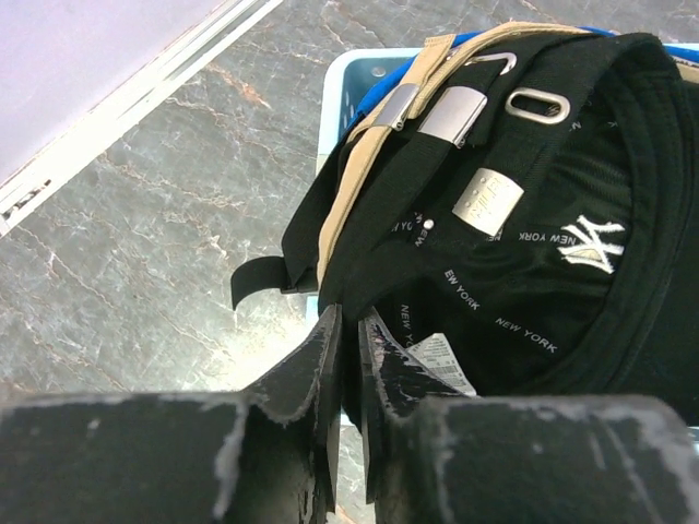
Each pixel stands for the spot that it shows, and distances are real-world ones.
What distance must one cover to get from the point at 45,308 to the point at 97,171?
116mm

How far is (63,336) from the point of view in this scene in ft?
1.07

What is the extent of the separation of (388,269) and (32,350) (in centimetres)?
33.2

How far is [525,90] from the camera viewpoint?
5.50 inches

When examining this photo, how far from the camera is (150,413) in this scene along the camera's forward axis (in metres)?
0.03

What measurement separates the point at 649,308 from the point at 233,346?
266 mm

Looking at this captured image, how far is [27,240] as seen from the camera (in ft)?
1.13

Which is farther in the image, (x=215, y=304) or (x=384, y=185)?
(x=215, y=304)

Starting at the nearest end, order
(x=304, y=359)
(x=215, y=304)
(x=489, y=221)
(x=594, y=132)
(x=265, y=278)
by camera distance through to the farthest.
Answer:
(x=304, y=359) < (x=489, y=221) < (x=265, y=278) < (x=594, y=132) < (x=215, y=304)

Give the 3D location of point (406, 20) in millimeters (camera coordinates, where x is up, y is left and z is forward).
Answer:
(193, -40, 338)

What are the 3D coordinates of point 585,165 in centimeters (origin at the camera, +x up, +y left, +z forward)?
(5.4, -13.0, 24.0)

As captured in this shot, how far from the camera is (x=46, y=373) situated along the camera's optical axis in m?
0.33

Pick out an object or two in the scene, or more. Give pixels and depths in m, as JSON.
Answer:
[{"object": "tan cap", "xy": [359, 164], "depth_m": 0.155}, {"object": "black lettered cap", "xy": [525, 272], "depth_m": 0.256}]

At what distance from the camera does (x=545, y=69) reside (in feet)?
0.46

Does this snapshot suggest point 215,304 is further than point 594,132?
Yes

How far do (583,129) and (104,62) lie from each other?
38.8cm

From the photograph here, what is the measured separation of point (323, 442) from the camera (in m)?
0.08

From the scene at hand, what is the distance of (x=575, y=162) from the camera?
0.24 meters
